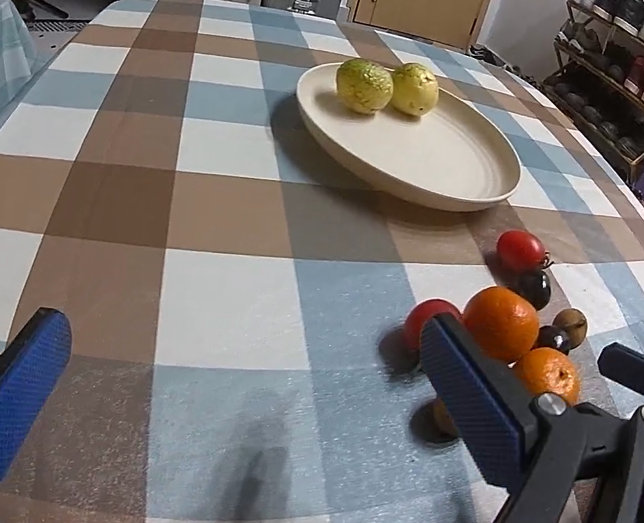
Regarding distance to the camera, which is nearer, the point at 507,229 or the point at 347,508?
the point at 347,508

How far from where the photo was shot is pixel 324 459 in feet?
0.51

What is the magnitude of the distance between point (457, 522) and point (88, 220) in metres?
0.23

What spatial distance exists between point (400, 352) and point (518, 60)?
2.61 meters

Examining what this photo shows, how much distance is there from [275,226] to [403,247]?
7.9 cm

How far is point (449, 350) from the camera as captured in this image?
104 millimetres

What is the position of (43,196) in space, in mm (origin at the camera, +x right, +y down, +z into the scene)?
(-154, -32, 196)

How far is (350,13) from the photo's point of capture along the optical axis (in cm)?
216.3

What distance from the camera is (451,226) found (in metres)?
0.28

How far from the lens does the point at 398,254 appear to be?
9.80 inches

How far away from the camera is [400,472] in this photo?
0.526 ft

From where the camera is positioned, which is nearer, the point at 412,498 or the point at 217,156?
the point at 412,498

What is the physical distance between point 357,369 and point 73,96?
0.28 meters

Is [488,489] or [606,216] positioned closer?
[488,489]

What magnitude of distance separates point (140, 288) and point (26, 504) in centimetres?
11.2

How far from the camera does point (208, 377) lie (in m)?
0.17

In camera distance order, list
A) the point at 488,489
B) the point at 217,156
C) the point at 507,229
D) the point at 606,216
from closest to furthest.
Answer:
the point at 488,489
the point at 217,156
the point at 507,229
the point at 606,216

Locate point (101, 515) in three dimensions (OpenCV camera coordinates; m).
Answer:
(-0.070, 0.095, 0.114)

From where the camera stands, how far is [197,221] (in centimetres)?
22.0

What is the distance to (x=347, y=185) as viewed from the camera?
28.0cm

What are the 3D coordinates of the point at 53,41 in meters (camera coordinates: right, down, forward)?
(-1.017, -0.829, 1.208)

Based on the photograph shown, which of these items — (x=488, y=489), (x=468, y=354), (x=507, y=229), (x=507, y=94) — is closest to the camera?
(x=468, y=354)

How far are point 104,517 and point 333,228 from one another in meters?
0.19
